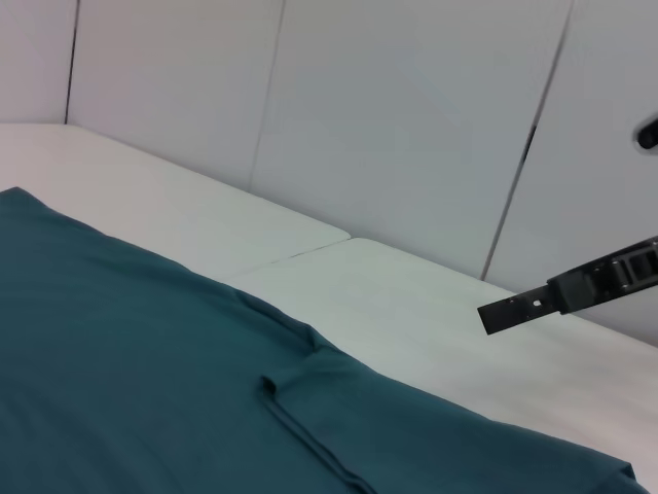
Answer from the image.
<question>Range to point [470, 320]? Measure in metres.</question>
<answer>0.664 m</answer>
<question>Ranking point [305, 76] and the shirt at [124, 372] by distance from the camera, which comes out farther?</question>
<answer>point [305, 76]</answer>
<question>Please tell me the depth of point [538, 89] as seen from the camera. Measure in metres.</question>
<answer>0.752 m</answer>
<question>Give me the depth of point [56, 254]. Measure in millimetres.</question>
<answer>569 mm</answer>
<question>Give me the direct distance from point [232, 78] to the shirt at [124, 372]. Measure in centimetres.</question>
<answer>62.9 cm</answer>
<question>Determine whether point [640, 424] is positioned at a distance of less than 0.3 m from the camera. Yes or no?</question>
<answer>no</answer>
